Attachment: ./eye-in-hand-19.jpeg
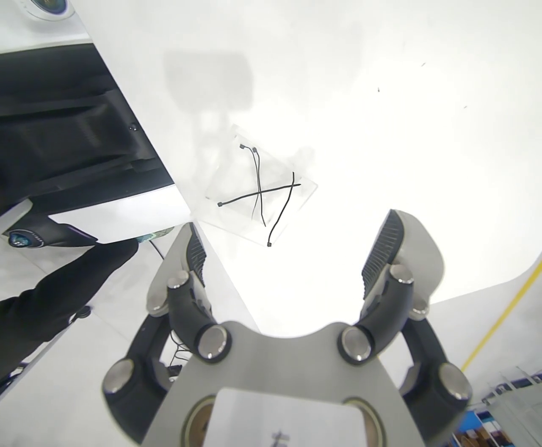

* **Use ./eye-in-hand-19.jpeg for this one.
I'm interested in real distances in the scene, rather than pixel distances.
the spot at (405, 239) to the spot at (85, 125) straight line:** 66.4cm
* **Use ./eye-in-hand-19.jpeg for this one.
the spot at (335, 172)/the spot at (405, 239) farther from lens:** the spot at (335, 172)
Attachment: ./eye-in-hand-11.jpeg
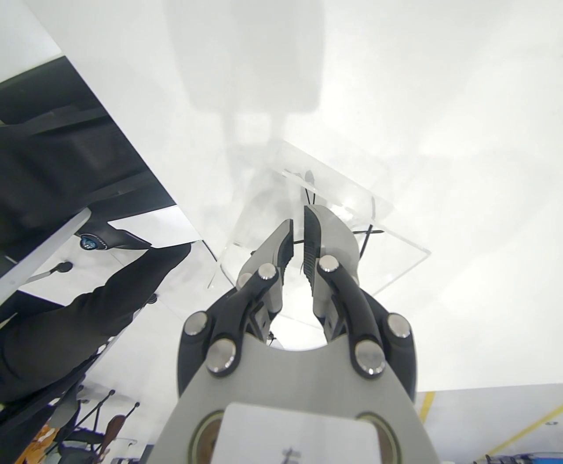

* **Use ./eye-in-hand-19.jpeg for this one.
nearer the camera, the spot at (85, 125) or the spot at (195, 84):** the spot at (195, 84)
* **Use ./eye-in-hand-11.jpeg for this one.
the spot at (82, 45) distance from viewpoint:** 9.0cm
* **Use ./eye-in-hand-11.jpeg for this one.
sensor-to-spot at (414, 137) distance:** 10.9cm
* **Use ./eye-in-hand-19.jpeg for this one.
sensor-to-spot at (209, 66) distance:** 16.2cm
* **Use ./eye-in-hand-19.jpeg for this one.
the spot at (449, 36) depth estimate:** 17.9cm
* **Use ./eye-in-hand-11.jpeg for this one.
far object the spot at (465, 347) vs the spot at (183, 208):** the spot at (465, 347)
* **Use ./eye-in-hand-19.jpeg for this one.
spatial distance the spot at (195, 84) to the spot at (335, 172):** 16.7cm
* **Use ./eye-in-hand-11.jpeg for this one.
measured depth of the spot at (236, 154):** 11.7cm
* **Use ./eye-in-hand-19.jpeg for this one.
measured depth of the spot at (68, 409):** 155.3cm
